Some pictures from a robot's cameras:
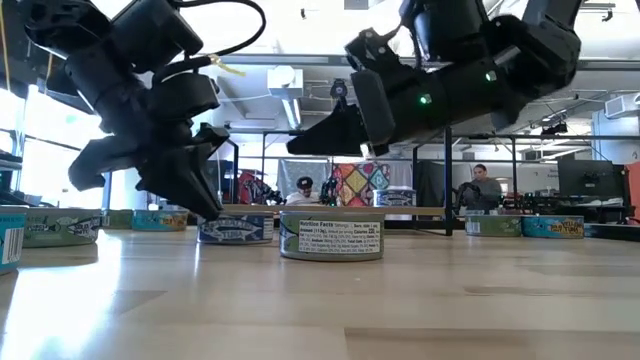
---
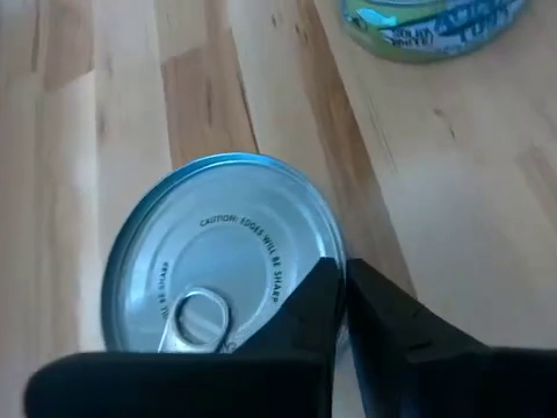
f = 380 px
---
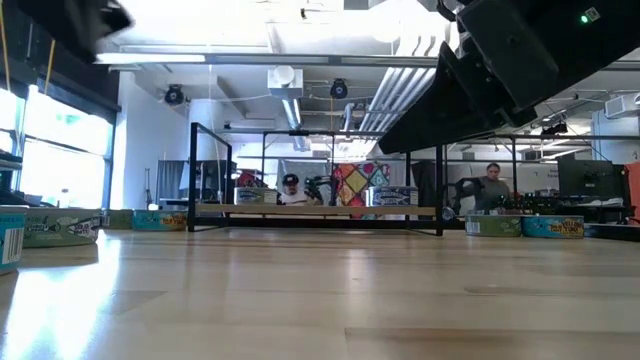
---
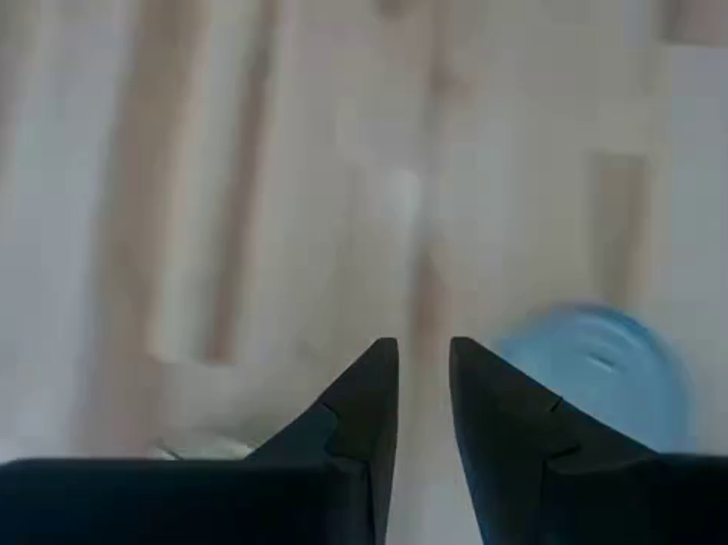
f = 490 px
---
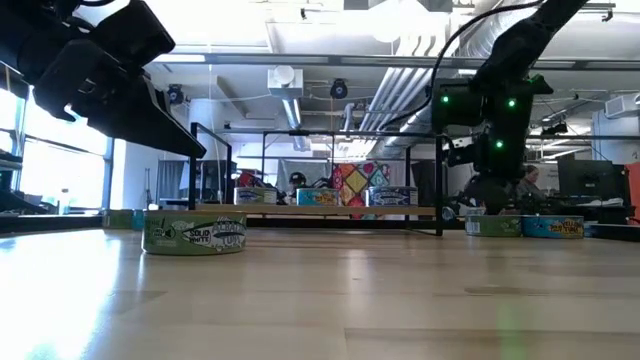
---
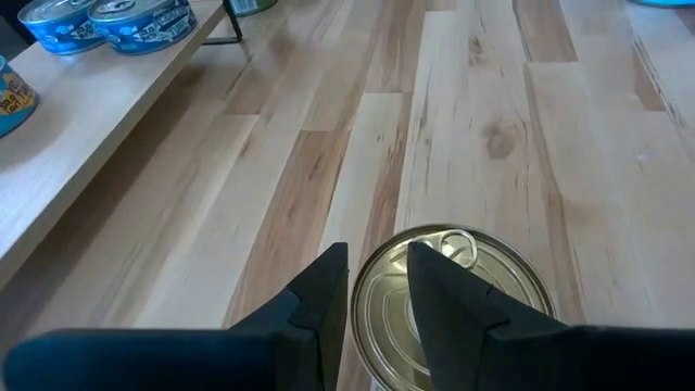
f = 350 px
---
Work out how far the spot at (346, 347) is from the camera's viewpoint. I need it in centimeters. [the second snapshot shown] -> about 13.0 cm
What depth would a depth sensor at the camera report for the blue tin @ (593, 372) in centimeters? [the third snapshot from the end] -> about 24.6 cm
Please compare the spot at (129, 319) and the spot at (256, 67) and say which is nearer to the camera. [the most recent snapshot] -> the spot at (129, 319)
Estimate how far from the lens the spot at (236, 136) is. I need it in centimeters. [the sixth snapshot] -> about 29.6 cm
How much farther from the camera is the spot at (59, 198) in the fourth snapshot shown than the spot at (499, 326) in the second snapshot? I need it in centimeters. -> 15.8 cm
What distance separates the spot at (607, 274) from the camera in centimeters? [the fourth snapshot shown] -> about 25.3 cm
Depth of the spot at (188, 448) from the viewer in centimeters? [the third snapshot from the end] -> about 24.9 cm
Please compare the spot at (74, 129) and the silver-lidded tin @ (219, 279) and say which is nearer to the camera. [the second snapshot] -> the silver-lidded tin @ (219, 279)
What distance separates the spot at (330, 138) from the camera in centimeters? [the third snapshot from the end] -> about 27.2 cm
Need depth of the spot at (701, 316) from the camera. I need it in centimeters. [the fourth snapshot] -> about 24.8 cm
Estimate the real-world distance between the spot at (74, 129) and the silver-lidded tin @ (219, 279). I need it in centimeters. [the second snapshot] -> about 14.5 cm
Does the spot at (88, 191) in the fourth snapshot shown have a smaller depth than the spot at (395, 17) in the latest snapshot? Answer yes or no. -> yes
